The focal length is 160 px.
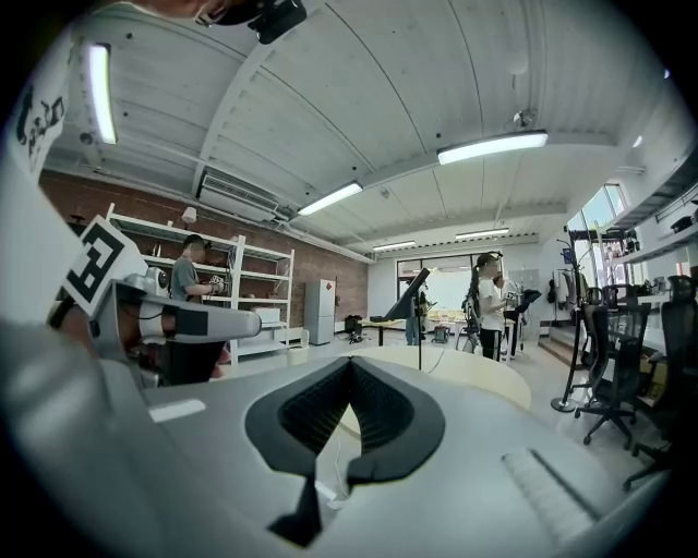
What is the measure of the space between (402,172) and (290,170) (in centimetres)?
143.8

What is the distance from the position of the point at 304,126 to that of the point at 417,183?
1.643 meters

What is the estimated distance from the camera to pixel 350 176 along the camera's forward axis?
2029 mm

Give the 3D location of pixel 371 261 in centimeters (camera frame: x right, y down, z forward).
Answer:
(61.1, -52.2, 530.5)

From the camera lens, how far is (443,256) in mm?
4507

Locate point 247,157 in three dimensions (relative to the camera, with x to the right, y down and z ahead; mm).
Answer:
(-1304, -1480, 1566)

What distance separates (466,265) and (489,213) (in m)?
2.009

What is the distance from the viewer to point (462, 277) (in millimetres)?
4180

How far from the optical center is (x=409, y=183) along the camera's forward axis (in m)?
2.124

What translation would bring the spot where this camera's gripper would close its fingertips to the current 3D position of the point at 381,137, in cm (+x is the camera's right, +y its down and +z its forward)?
(30.5, -150.6, 129.9)

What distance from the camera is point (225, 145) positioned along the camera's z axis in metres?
1.311

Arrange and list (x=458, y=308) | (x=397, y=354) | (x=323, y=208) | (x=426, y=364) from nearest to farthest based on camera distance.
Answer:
(x=426, y=364), (x=397, y=354), (x=323, y=208), (x=458, y=308)

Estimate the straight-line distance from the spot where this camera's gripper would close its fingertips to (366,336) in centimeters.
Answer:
415.8

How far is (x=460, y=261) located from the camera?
4.225 meters

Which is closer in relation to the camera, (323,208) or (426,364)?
(426,364)

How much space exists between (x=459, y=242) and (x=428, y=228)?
5.843 ft

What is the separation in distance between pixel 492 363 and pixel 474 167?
2212 mm

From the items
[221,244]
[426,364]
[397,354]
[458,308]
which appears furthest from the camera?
[458,308]

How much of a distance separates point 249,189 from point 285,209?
0.848 m

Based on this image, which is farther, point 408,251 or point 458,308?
point 408,251

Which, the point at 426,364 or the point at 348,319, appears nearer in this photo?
the point at 426,364

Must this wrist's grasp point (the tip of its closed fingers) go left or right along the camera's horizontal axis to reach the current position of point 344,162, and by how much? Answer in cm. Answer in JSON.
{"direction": "left", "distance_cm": 9.7}

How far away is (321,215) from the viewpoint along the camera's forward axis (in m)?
3.168

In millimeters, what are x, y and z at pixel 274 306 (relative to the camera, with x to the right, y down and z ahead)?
(-1501, 572, 2963)

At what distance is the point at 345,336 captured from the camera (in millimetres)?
3979

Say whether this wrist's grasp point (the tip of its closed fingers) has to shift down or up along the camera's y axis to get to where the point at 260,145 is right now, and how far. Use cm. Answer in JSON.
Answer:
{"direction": "up", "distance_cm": 154.8}

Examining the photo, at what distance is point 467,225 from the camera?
2726 mm
